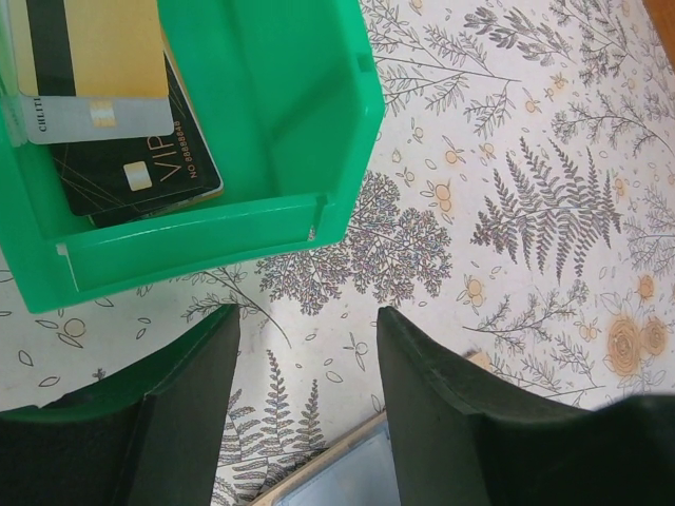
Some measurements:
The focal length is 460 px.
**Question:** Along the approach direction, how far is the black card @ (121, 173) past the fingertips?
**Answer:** Approx. 0.059 m.

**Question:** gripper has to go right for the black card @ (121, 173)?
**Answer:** No.

